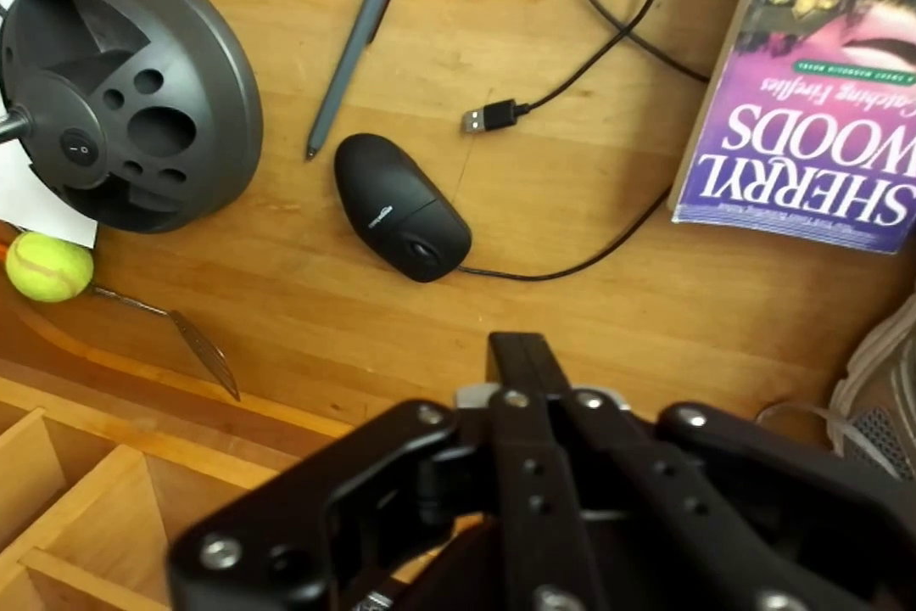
the mouse width across - 5.7 cm
true length of the mouse - 10.6 cm
distance between the tabletop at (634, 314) and the book at (812, 135) - 14.7 cm
